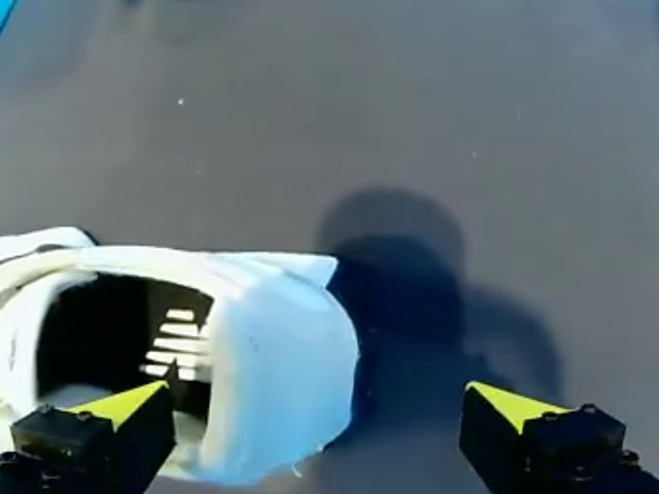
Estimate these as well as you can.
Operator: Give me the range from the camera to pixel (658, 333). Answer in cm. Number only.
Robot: 17.2
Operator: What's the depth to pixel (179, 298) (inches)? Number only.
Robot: 6.2
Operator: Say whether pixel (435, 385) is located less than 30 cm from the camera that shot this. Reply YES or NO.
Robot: YES
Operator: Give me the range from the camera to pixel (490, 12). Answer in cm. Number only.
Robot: 20.8
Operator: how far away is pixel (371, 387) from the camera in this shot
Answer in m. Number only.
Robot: 0.186
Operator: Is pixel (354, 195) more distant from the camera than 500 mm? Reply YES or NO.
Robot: NO
